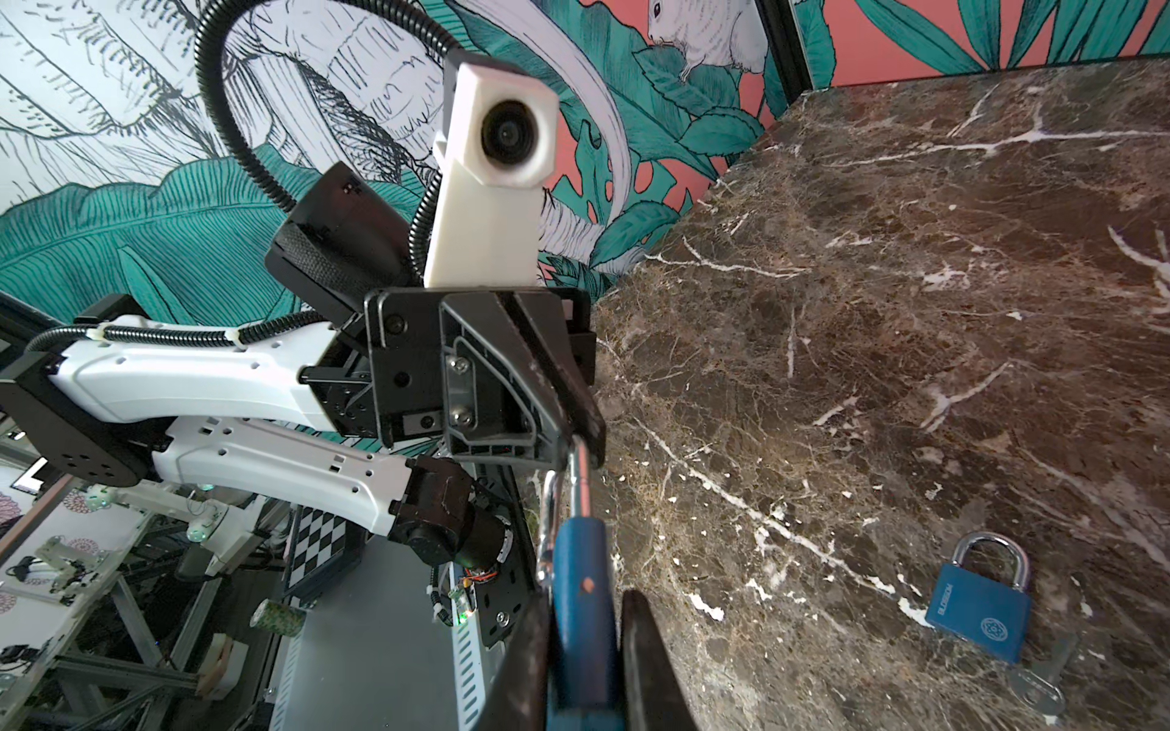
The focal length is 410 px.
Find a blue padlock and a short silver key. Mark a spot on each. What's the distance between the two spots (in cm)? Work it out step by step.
Blue padlock: at (981, 607), depth ≈ 22.6 cm
Short silver key: at (1033, 683), depth ≈ 21.0 cm
Difference in the image plane ≈ 3.0 cm
Depth difference = 22.6 − 21.0 = 1.6 cm
Distance = √(difference in the image plane² + depth difference²) = √(3.0² + 1.6²) = 3.4 cm
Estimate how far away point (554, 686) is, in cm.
6.8
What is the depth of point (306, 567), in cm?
67.9
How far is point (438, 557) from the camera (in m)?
0.428
